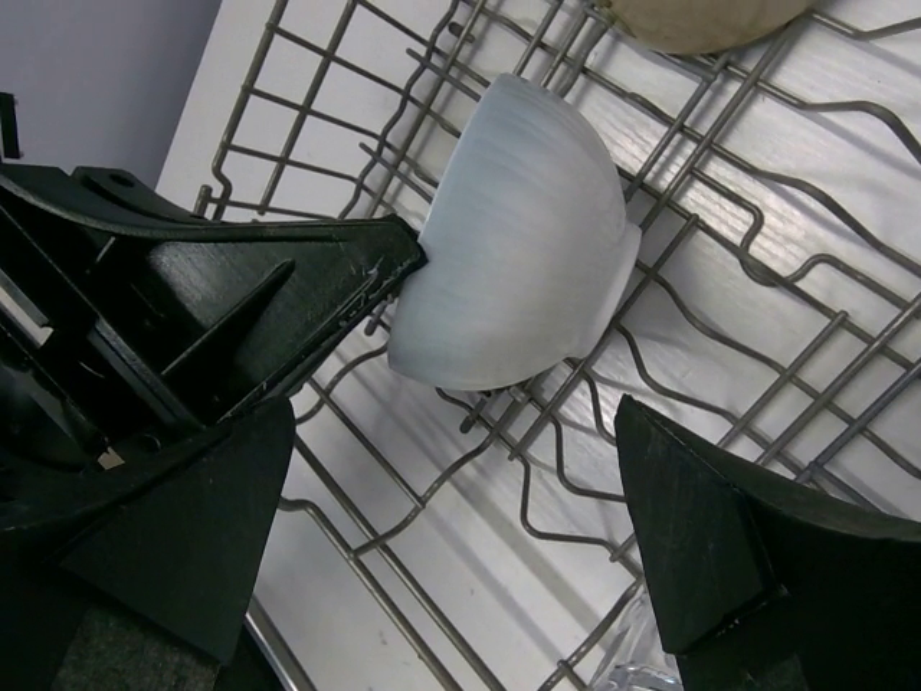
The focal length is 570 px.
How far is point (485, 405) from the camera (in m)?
0.310
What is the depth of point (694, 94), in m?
0.242
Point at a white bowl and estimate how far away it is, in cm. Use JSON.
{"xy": [528, 241], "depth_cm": 16.3}
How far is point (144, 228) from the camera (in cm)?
15.9
